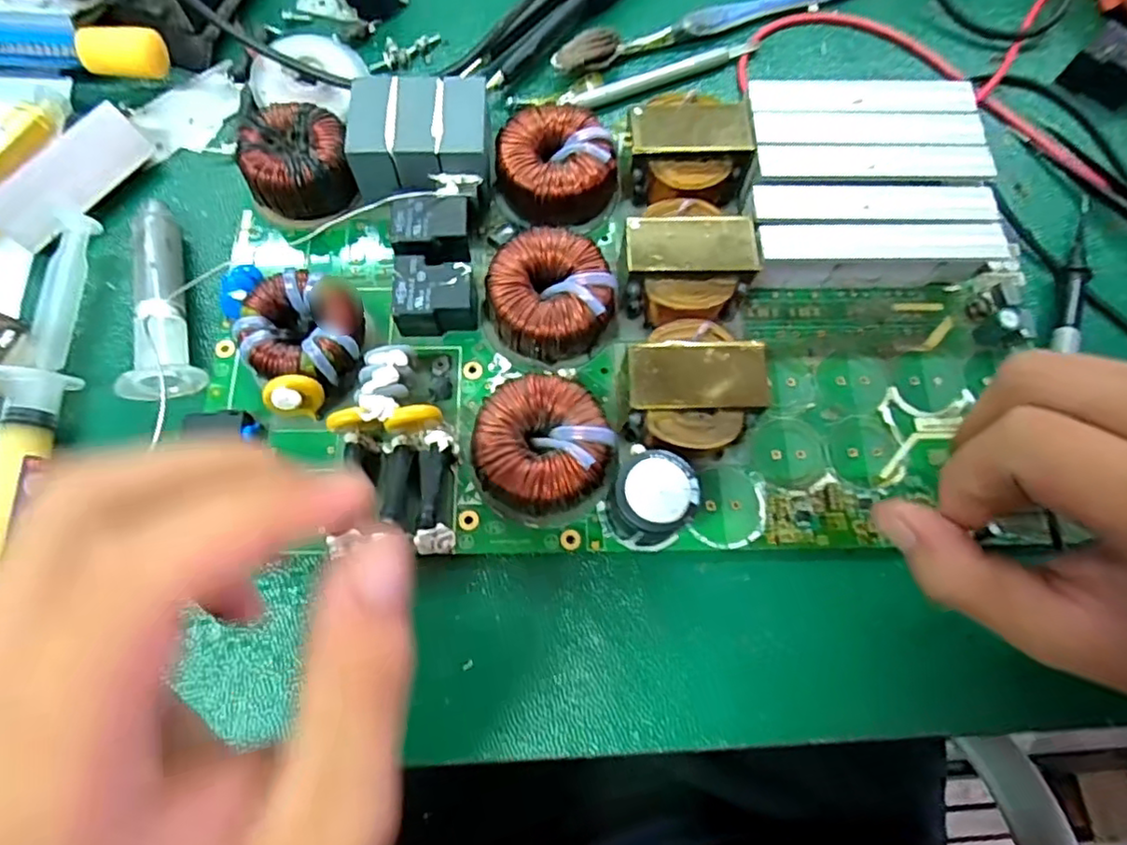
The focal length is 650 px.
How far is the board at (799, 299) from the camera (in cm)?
26.0
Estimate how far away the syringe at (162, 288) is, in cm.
26.9
